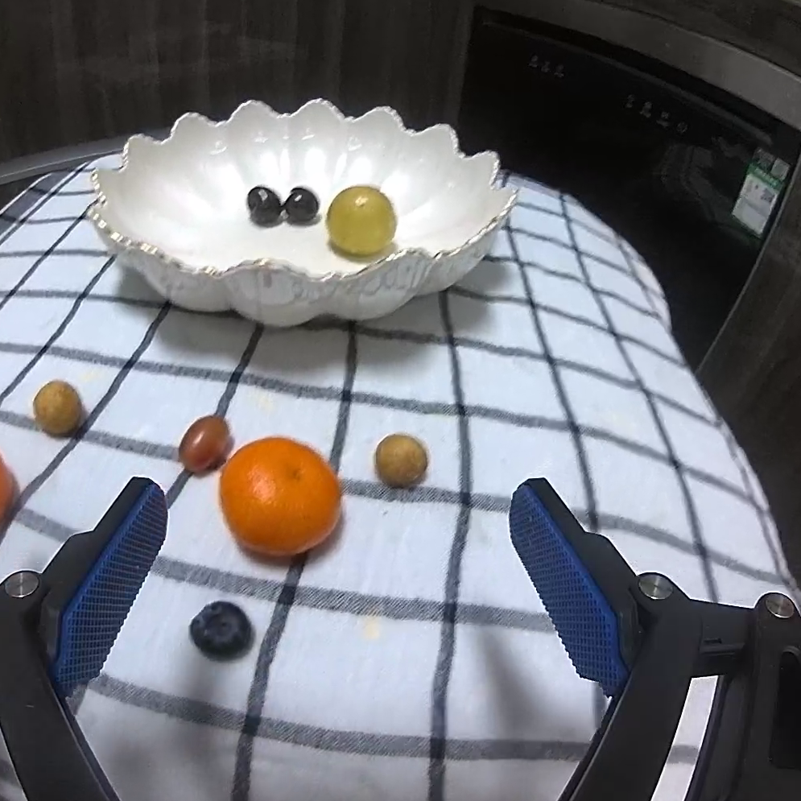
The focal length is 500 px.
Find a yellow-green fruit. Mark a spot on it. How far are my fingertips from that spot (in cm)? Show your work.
Where the fingertips would meet: pixel (342, 479), depth ≈ 12.9 cm
Yellow-green fruit: pixel (360, 217), depth ≈ 31.7 cm
Ahead = object depth - fingertip depth = 31.7 - 12.9 = 18.8 cm
Right of the fingertips ≈ 1.3 cm
Down from the fingertips ≈ -11.8 cm
Straight-line distance = sqrt(ahead^2 + right^2 + down^2) = sqrt(18.8^2 + 1.3^2 + (-11.8)^2) = 22.2 cm
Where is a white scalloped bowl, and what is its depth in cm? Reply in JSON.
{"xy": [171, 214], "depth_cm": 35.8}
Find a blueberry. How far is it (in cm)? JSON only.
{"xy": [220, 628], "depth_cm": 14.6}
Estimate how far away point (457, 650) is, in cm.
15.4
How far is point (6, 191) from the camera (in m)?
0.656
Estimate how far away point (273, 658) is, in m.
0.149
